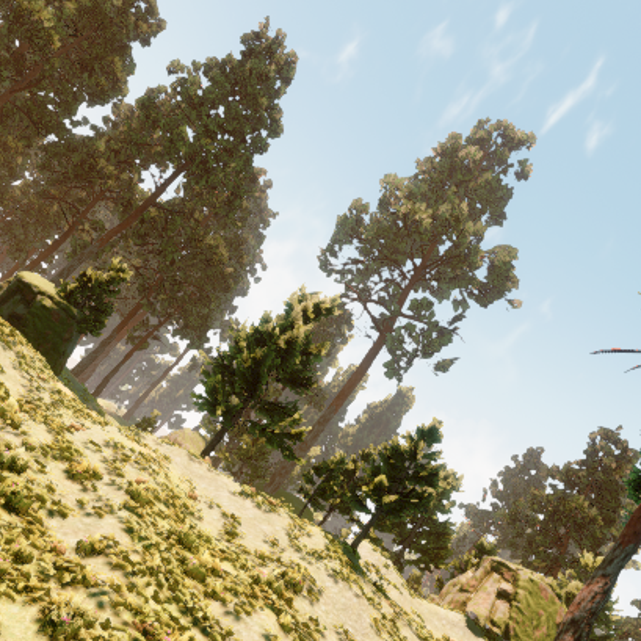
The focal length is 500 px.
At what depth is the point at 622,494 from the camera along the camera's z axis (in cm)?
4801

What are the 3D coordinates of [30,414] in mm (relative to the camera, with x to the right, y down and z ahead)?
(-8440, 2737, 13630)

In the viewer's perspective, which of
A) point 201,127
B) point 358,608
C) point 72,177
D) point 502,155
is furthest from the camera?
point 502,155

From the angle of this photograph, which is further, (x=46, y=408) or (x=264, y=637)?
(x=46, y=408)

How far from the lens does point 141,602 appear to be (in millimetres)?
7997

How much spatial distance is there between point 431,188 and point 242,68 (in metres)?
29.5

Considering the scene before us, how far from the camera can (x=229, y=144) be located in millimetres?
39955

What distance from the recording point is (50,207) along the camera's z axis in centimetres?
5293

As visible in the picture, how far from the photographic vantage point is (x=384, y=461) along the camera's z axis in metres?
19.8

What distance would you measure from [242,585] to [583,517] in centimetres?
4265

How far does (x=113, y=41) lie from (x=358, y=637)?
153ft

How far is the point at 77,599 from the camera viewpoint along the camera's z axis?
6.73 m

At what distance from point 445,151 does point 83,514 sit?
62958 millimetres

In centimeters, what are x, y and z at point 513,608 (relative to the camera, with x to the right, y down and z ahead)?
(877, 1325, 2216)

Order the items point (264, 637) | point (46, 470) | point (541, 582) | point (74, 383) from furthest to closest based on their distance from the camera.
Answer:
point (74, 383) → point (541, 582) → point (46, 470) → point (264, 637)

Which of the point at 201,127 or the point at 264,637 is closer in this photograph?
the point at 264,637

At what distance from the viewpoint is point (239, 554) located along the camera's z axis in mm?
12680

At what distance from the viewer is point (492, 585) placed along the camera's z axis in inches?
922

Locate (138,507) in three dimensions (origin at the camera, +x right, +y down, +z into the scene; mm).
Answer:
(-4449, 4555, 11373)

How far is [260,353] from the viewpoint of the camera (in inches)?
837

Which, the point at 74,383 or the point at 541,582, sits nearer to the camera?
the point at 541,582

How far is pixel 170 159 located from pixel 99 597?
113 ft

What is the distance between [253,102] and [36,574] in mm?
39669
